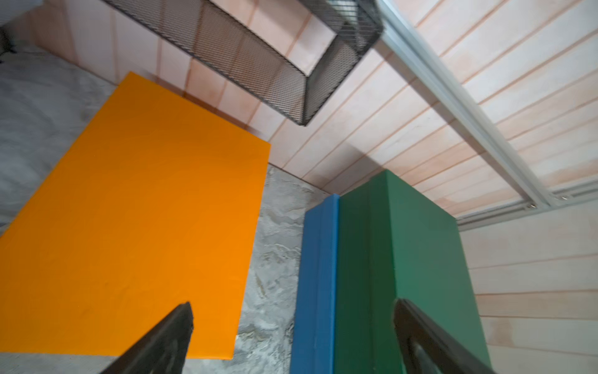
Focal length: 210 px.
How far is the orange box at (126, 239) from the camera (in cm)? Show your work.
Real size ≈ 33.9 cm
Endpoints: (107, 355), (154, 83)
Size in the image = sqrt((154 - 107)^2 + (355 - 83)^2) = 276 px
Depth = focal length * real size / size in the image = 210 * 33.9 / 276 = 25.8 cm
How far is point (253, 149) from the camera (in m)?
0.394
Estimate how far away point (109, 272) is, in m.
0.226
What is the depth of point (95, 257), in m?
0.225
